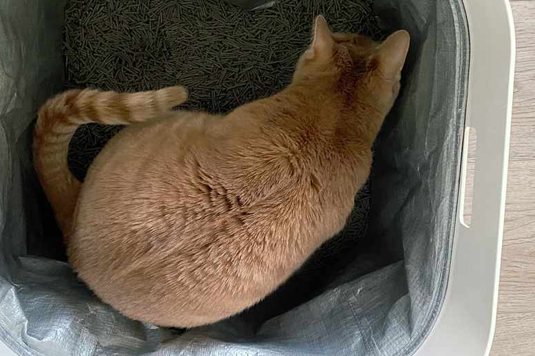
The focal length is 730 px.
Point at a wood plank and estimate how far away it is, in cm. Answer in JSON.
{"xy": [522, 238], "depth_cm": 78.7}
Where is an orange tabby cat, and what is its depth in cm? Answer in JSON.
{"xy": [216, 181], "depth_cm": 61.7}
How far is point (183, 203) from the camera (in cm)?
61.4
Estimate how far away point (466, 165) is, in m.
0.63
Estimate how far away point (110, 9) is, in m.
0.78
